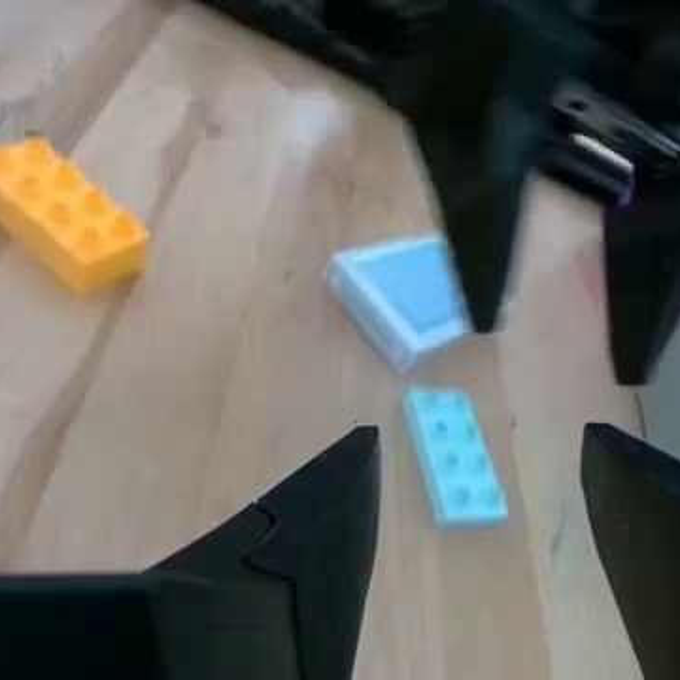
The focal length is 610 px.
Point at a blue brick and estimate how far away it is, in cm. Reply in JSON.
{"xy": [465, 492], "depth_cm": 26.2}
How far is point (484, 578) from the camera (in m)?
0.244
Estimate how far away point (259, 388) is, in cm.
24.9
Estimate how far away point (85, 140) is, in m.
0.292
